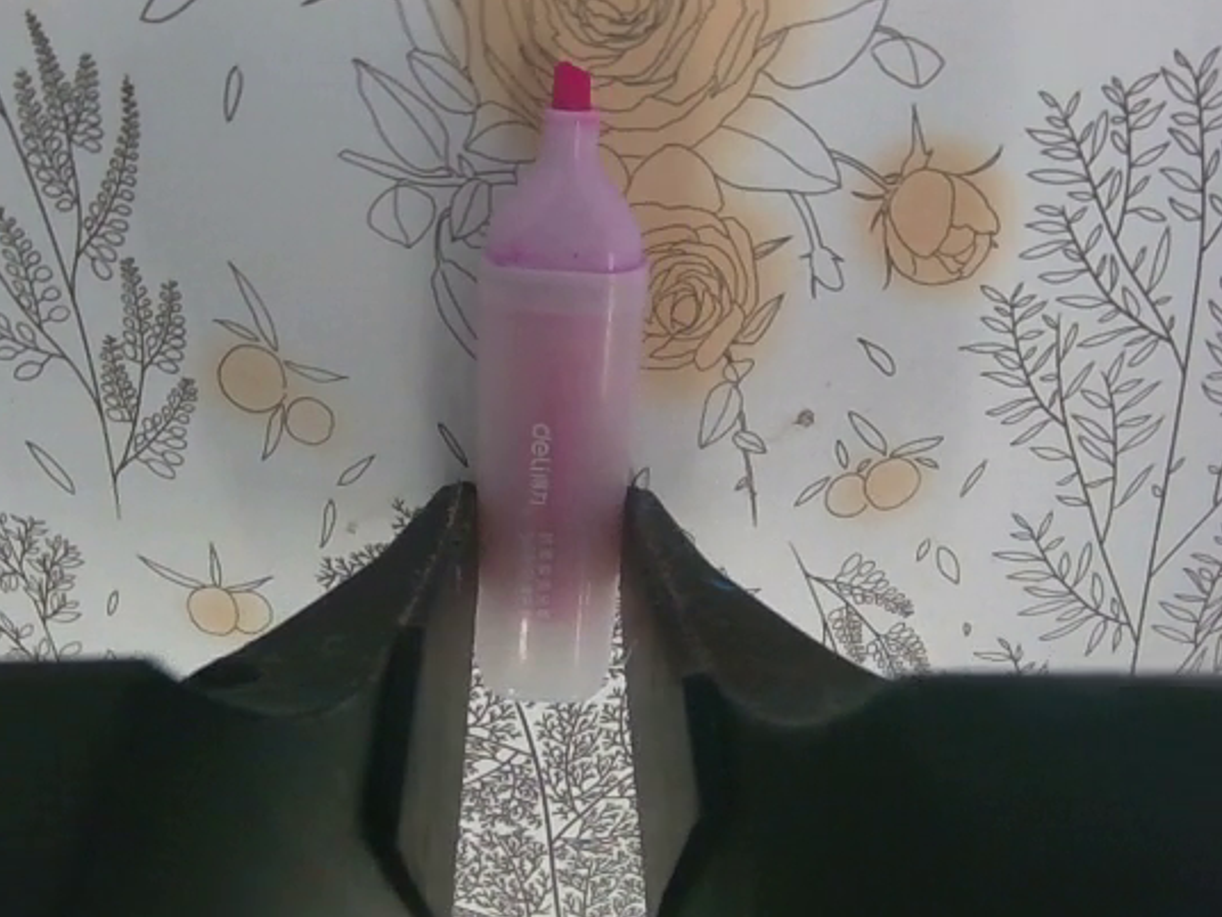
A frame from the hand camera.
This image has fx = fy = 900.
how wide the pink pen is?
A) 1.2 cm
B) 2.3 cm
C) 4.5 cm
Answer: B) 2.3 cm
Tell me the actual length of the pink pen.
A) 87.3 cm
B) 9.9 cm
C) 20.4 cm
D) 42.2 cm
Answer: B) 9.9 cm
